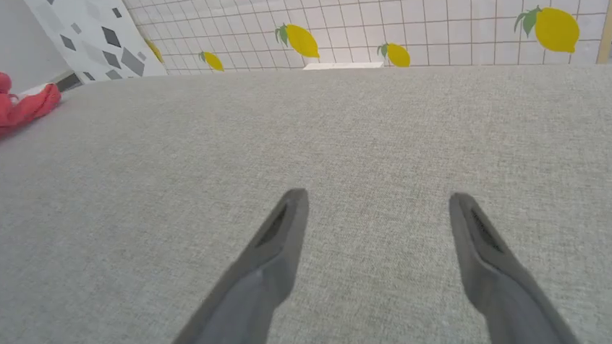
**Which of the two, point (172,84) or point (10,7), is further from the camera?**
Point (10,7).

**Judging from the image, how far is point (122,167) from point (499,152), in centimetres?**
26.4 cm.

**Find the depth of point (425,255). (Unit: centimetres)**
14.9 cm.

**Estimate the true distance between point (10,7) and point (425,255). (Unit: centimetres)**
204.4 cm.

**Estimate the camera's range to point (261,123). (Unit: centimetres)**
28.4 cm.

**I'm checking: point (122,167) further than 20 cm from the camera?**
Yep.

